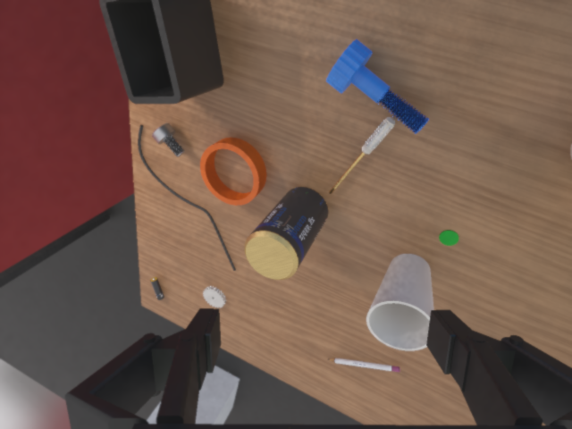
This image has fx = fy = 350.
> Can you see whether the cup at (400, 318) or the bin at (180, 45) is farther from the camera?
cup
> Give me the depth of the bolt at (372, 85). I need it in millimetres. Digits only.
340
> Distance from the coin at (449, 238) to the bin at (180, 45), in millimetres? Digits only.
372
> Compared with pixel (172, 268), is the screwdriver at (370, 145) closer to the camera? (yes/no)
Yes.
